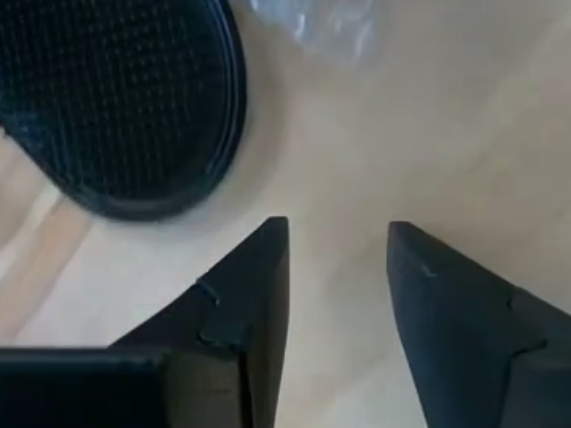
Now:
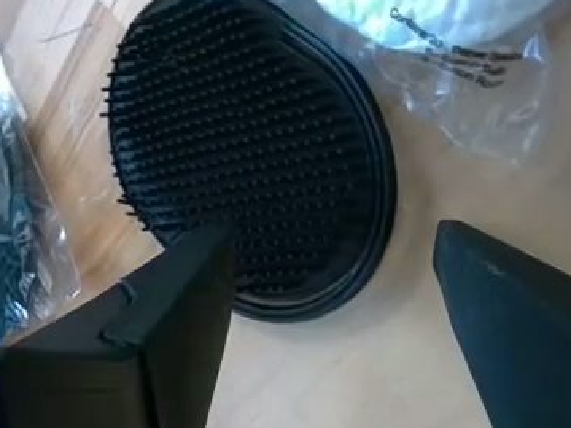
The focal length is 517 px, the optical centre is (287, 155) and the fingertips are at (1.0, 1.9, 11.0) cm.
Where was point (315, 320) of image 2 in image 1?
[175, 220]
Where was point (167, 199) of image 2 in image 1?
[29, 105]
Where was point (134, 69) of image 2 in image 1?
out of view
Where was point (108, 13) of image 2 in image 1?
out of view
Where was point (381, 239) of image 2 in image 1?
[233, 138]
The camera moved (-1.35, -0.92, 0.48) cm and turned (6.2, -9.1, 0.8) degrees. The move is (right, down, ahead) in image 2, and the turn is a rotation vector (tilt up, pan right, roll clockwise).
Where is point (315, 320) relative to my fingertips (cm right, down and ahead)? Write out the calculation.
Match in image 1: (175, 220)
Lens distortion: small
Without the rotation = (175, 220) rotated by (-6.2, 9.1, -0.8) degrees = (259, 277)
Parallax in x = 259 − 315 = -56 px
Pixels from centre = 259 − 287 = -28 px
Depth = (focal length × move right − pixels from centre × move ahead) / parallax = (517 × (-1.35) − (-28) × 0.48) / (-56) = (-697.95 − (-13.44)) / (-56) = -684.51 / (-56) = 12.2 cm
Right of the camera = (x − centre x) × depth / focal length = (315 − 287) × 12.2 / 517 = 0.7 cm
Down from the camera = (y − centre y) × depth / focal length = (320 − 155) × 12.2 / 517 = 3.9 cm
Offset = (right, down, depth) − fingertips = (0.7, 3.9, 12.2) − (1.0, 1.9, 11.0) = (-0.3, 2.0, 1.2) cm
Between the fingers? no
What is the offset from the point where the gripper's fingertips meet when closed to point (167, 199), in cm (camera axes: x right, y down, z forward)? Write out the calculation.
Match in image 1: (29, 105)
Lens distortion: small
Without the rotation = (29, 105) rotated by (-6.2, 9.1, -0.8) degrees = (125, 165)
Parallax in x = 125 − 167 = -42 px
Pixels from centre = 125 − 287 = -162 px
Depth = (focal length × move right − pixels from centre × move ahead) / parallax = (517 × (-1.35) − (-162) × 0.48) / (-42) = (-697.95 − (-77.76)) / (-42) = -620.19 / (-42) = 14.8 cm
Right of the camera = (x − centre x) × depth / focal length = (167 − 287) × 14.8 / 517 = -3.4 cm
Down from the camera = (y − centre y) × depth / focal length = (199 − 155) × 14.8 / 517 = 1.3 cm
Offset = (right, down, depth) − fingertips = (-3.4, 1.3, 14.8) − (1.0, 1.9, 11.0) = (-4.4, -0.6, 3.8) cm
Between the fingers? no
